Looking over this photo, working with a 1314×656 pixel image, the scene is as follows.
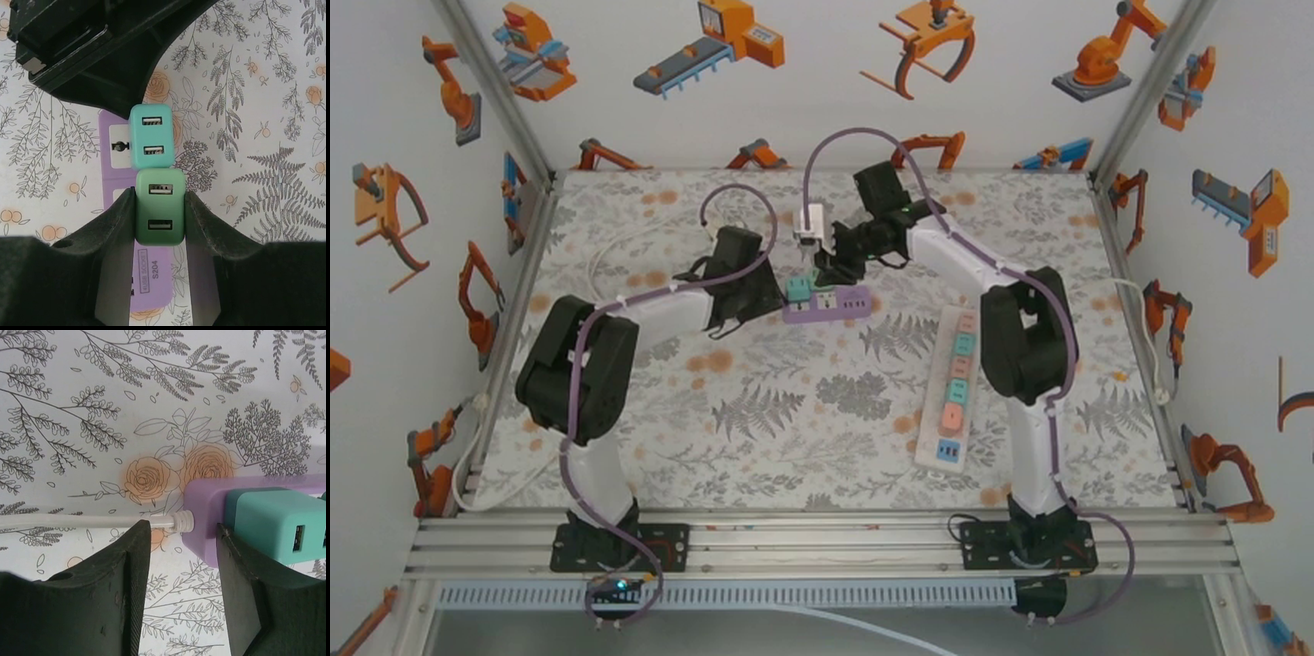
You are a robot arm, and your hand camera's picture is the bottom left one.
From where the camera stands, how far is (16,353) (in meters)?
0.128

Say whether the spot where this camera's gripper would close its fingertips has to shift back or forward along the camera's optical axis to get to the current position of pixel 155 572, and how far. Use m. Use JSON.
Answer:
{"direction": "forward", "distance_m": 0.030}

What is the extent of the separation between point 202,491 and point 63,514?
3.13 inches

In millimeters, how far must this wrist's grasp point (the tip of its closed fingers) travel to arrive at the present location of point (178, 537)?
32

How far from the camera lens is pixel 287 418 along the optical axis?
0.618 feet

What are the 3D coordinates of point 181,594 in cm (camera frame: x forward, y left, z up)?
(19.0, -1.4, -7.3)

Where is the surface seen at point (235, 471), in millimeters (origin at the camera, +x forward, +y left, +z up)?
(183, -51, 15)

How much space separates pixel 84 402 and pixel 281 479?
136 millimetres

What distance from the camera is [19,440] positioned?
136 mm

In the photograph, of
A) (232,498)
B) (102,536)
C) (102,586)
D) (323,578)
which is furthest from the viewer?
(323,578)

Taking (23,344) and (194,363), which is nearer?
(23,344)

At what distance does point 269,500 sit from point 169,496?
0.068 m

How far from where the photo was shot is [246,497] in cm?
12.8

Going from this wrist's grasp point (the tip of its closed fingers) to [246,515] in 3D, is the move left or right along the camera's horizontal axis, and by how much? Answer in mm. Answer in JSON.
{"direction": "right", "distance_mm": 29}

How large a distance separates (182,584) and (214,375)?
142 millimetres

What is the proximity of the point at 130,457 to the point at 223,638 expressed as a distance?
0.167 metres

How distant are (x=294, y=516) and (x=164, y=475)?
0.082 metres

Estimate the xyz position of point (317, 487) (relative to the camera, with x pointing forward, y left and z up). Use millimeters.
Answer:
(165, -99, 4)

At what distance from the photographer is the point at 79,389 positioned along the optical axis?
140 millimetres

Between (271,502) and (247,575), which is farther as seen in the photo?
(271,502)

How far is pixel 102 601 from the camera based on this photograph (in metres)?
0.062

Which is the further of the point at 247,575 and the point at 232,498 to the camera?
the point at 232,498

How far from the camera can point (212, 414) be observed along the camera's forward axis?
0.550 ft

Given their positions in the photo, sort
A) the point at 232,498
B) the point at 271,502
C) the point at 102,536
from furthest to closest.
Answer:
the point at 102,536, the point at 232,498, the point at 271,502

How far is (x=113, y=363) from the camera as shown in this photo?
0.467 feet

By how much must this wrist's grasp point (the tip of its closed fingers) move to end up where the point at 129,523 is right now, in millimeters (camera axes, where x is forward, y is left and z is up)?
(15, 31, 1)

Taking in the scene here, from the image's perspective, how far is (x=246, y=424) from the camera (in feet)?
0.583
